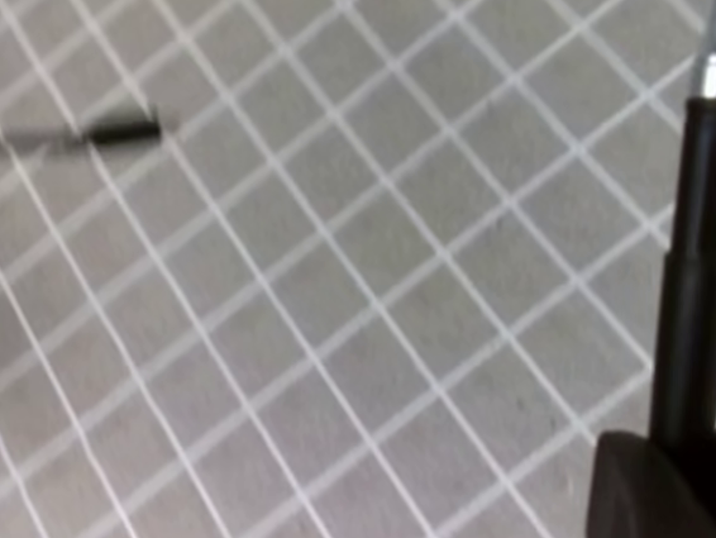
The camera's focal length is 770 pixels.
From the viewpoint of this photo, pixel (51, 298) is 37.6 cm away.
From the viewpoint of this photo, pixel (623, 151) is 33.9 cm away.
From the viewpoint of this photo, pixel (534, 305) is 32.7 cm away.
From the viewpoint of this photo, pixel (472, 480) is 31.1 cm away.
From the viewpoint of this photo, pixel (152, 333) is 35.9 cm away.
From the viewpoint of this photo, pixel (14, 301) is 38.0 cm away.
